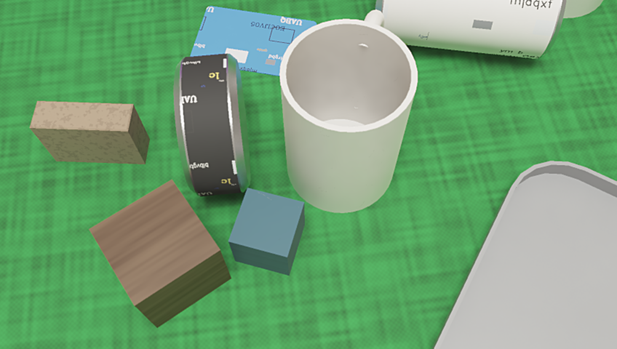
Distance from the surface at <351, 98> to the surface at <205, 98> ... 106 mm
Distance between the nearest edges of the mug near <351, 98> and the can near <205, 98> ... 24 mm
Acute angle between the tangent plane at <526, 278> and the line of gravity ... 90°
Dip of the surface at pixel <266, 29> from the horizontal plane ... 0°
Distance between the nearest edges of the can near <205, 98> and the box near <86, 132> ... 32 mm
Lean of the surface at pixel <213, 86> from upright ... 89°
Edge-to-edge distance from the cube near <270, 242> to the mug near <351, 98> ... 14 mm
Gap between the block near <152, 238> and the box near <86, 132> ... 48 mm
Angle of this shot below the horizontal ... 63°
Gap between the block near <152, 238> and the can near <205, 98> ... 6 mm
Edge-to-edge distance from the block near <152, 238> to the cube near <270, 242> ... 8 mm
